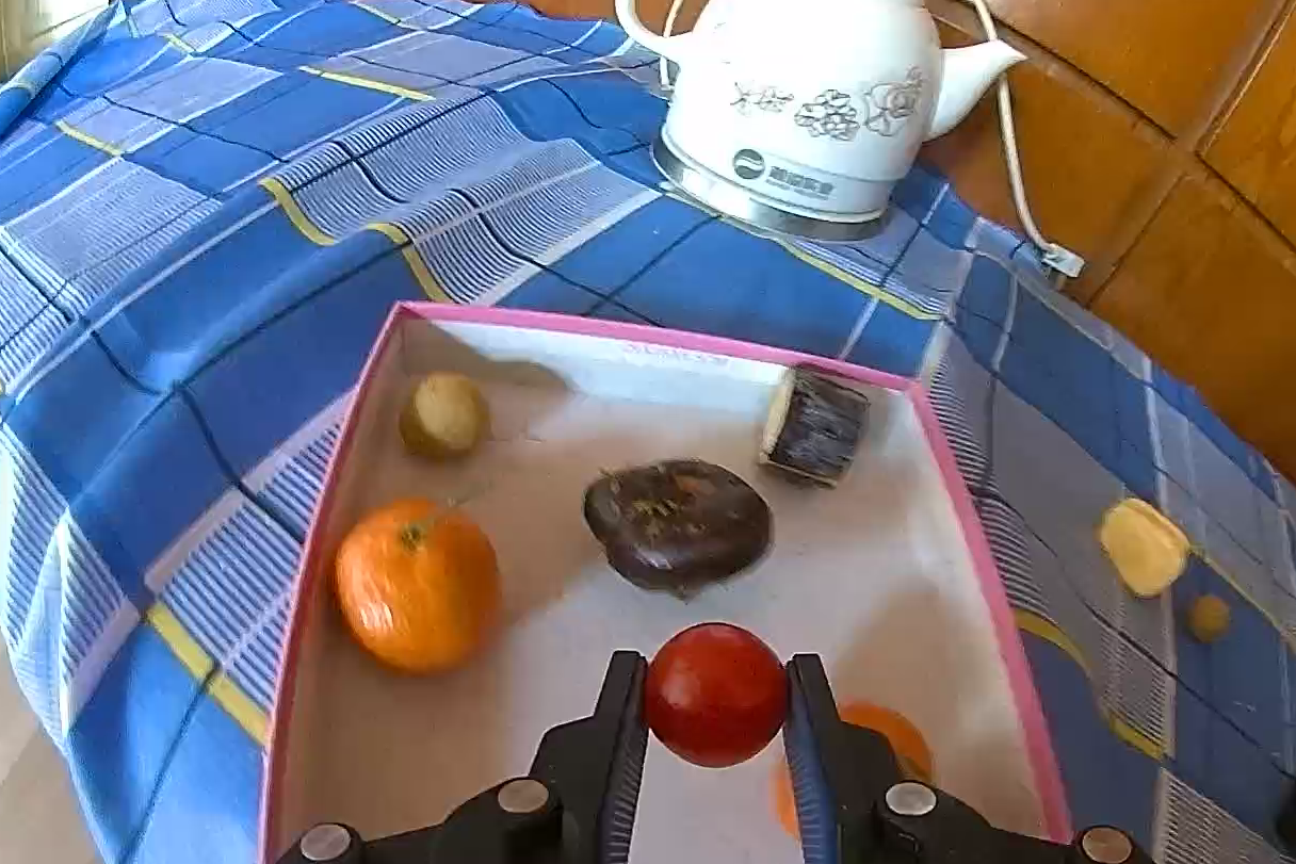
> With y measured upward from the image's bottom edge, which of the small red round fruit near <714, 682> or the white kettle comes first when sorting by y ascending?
The small red round fruit
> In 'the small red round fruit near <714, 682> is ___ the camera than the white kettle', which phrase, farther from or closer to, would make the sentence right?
Closer to
